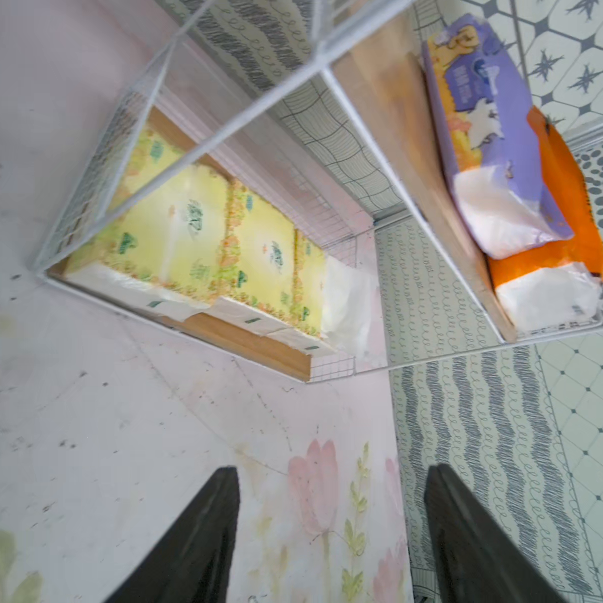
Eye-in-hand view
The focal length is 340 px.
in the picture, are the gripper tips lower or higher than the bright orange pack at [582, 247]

The gripper tips are lower in the picture.

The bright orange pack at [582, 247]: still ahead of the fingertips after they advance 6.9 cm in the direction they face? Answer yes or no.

Yes.

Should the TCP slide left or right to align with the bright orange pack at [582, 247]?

My answer: right.

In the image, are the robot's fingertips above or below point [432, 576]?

In the image, the robot's fingertips are above point [432, 576].

